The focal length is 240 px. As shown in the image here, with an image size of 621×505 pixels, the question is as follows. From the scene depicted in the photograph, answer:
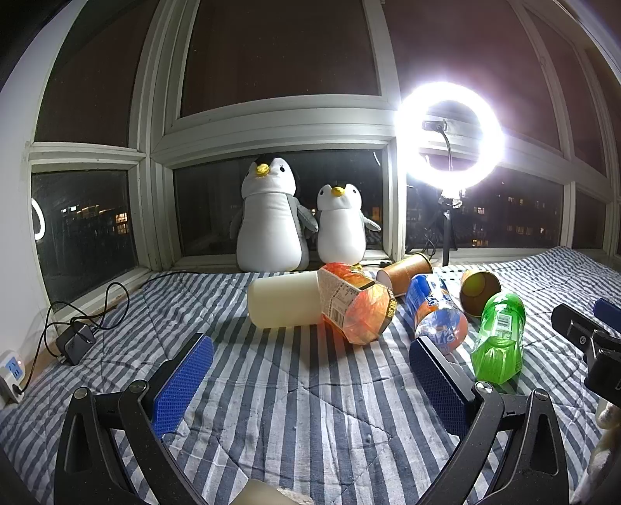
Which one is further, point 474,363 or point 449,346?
point 449,346

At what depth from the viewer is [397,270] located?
0.38 meters

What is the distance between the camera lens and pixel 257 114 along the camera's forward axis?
51.5cm

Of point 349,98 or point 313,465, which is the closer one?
point 313,465

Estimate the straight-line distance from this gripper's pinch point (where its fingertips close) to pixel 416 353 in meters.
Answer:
0.06

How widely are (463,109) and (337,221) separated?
1.631 ft

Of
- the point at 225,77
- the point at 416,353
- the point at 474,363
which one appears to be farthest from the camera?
the point at 225,77

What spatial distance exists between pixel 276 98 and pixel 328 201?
313 mm

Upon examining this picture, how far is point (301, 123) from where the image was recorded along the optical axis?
521mm

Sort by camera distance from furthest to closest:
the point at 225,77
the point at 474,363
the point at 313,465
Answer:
the point at 225,77 → the point at 474,363 → the point at 313,465

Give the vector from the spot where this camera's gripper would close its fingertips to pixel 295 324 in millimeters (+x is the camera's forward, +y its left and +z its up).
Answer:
(185, 21, -45)

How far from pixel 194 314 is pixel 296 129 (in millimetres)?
479

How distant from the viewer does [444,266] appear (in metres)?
0.51

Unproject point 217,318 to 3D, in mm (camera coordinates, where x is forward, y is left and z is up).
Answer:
(348, 149, -83)

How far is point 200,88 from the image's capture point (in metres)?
0.51

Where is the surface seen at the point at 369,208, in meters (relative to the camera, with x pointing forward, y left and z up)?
(0.640, -0.161, 0.157)

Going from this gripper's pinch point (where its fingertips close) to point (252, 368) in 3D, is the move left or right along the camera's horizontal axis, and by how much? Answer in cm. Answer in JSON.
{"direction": "left", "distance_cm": 6.6}

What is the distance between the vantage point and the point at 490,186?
59.2cm

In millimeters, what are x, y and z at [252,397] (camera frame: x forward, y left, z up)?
(199, 57, -127)

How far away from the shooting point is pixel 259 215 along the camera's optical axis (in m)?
0.52

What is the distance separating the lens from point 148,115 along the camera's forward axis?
49.3cm

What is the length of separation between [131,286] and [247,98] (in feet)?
1.92

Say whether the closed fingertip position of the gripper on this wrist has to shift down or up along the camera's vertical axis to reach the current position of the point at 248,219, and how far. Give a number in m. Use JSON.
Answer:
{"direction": "up", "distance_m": 0.140}

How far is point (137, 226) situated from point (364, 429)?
29.47 inches

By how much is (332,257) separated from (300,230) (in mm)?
98

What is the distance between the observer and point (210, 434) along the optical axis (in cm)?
15.0

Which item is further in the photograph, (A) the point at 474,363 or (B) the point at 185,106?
(B) the point at 185,106
